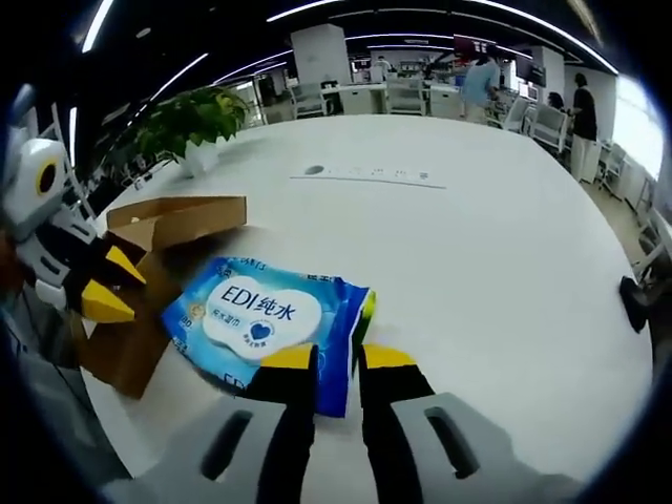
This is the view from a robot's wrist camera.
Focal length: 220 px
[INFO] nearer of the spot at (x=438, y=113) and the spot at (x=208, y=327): The spot at (x=208, y=327).
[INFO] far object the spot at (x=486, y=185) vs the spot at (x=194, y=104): The spot at (x=194, y=104).
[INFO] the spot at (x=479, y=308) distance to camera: 17.2 centimeters.
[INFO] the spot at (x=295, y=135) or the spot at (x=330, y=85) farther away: The spot at (x=330, y=85).
